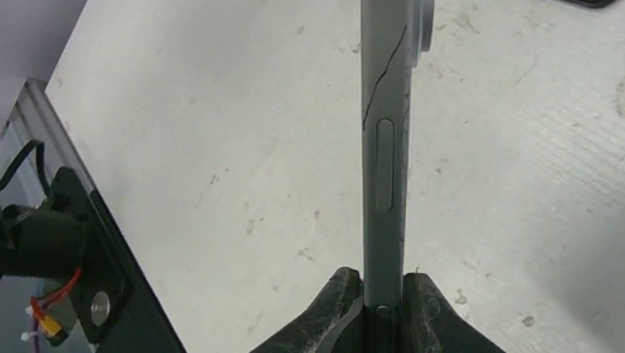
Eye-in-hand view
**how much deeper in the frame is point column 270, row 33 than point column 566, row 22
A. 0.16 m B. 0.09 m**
A. 0.16 m

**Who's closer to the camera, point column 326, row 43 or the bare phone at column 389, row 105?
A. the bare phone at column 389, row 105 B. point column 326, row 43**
A. the bare phone at column 389, row 105

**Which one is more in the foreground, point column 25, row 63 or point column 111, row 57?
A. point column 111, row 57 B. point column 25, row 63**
A. point column 111, row 57

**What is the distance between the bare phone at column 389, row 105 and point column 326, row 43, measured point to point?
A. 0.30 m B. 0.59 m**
A. 0.30 m

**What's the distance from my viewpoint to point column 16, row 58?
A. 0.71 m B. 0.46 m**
A. 0.71 m

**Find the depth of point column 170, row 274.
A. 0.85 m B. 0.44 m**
B. 0.44 m

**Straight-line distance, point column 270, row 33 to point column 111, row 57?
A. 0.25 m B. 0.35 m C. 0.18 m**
A. 0.25 m

